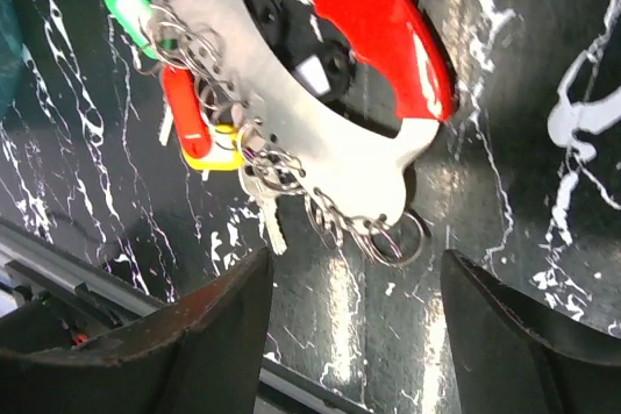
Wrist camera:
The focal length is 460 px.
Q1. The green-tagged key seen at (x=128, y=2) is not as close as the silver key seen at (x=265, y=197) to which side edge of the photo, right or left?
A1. right

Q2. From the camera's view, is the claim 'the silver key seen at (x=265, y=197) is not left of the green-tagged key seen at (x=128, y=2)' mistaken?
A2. no

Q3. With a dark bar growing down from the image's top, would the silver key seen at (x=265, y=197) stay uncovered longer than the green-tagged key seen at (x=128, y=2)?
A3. yes

